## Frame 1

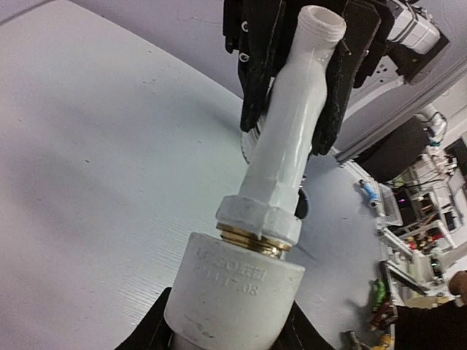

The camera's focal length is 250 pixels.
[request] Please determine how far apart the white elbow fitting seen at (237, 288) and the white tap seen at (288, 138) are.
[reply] 46 mm
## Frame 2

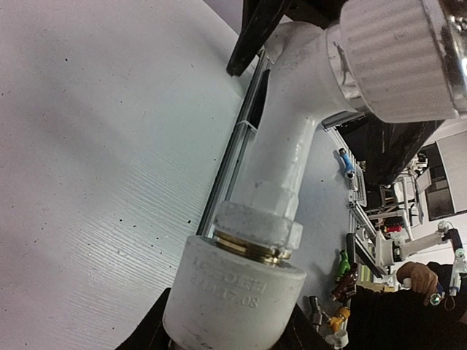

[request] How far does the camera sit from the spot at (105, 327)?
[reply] 218 mm
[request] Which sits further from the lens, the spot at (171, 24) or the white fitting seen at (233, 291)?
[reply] the spot at (171, 24)
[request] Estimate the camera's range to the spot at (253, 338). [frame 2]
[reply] 58 mm
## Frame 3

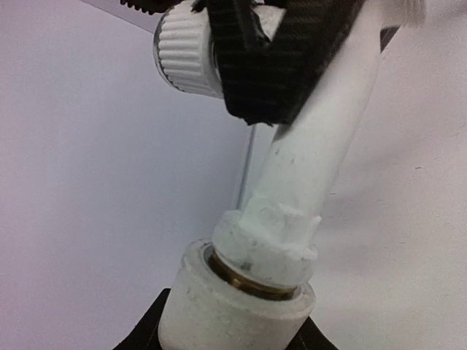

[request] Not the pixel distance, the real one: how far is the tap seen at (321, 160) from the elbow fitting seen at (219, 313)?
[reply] 41 mm
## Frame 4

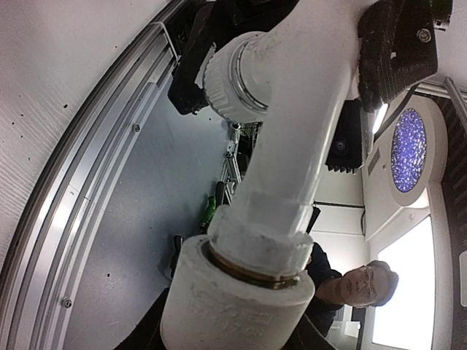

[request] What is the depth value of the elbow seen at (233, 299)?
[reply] 52 mm
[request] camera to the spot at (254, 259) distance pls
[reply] 56 mm
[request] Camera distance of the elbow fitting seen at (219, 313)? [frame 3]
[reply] 51 mm
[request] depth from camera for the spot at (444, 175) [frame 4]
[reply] 2012 mm
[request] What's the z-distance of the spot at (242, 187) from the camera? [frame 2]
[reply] 73 mm
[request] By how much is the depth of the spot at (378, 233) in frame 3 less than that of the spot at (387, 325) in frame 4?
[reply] 2412 mm
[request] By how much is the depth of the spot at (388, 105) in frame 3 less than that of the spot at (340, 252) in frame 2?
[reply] 282 mm
